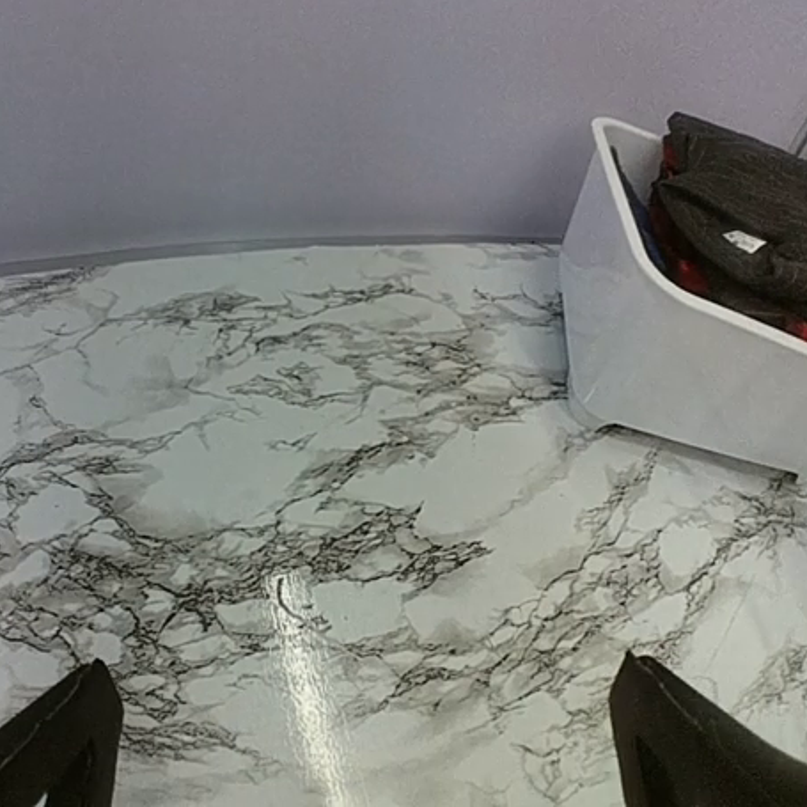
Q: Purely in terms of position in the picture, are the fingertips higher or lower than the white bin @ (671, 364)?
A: lower
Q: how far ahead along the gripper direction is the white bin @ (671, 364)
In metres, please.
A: 0.290 m
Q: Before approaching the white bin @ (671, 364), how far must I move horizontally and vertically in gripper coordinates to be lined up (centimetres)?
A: 21.4 cm right, 5.2 cm down
